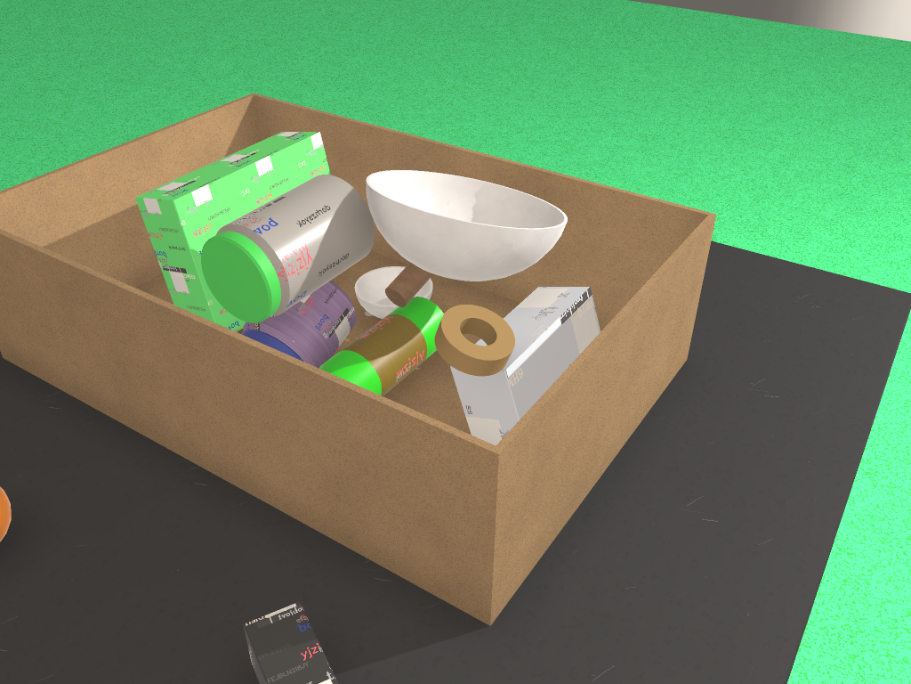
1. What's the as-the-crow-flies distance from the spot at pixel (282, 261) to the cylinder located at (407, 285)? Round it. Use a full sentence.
The real-world distance between the spot at pixel (282, 261) and the cylinder located at (407, 285) is approximately 17 centimeters.
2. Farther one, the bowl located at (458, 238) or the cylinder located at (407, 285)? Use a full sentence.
From the camera's viewpoint, the farther of the bowl located at (458, 238) and the cylinder located at (407, 285) is the cylinder.
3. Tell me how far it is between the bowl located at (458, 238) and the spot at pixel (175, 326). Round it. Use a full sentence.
The distance separating the bowl located at (458, 238) and the spot at pixel (175, 326) is roughly 24 centimeters.
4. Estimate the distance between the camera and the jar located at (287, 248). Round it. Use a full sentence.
Looking through the camera, the jar located at (287, 248) is about 72 centimeters away.
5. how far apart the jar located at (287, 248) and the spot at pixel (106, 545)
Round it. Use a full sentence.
The distance from the jar located at (287, 248) to the spot at pixel (106, 545) is 28 centimeters.
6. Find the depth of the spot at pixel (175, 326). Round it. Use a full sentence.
As far as I can tell, the spot at pixel (175, 326) is 67 centimeters from the camera.
